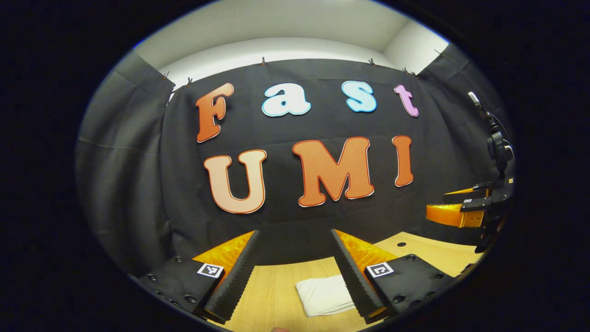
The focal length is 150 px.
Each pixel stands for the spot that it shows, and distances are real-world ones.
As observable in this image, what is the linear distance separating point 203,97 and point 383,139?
0.636 meters

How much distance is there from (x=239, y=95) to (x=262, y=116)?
0.388 ft

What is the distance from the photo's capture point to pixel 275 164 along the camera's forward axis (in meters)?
0.402

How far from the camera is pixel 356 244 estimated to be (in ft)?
0.360

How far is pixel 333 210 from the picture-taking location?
1.338ft

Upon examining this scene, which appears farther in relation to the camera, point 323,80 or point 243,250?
point 323,80

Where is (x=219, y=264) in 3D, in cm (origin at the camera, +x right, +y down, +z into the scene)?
(-5.4, 7.8, 7.4)

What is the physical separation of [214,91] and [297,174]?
41.8 centimetres

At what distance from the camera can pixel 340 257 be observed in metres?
0.102

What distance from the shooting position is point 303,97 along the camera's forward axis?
0.394 metres

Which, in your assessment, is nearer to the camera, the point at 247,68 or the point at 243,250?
the point at 243,250

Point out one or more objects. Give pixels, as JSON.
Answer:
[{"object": "white trousers", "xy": [324, 295]}, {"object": "wooden table", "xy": [277, 295]}]

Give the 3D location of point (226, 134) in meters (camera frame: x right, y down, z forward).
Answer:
(-0.200, -0.112, 0.392)

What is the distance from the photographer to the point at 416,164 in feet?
1.417

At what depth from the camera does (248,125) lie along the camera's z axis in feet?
1.290

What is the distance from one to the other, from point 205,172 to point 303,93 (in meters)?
0.406

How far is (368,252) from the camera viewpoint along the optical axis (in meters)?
0.090
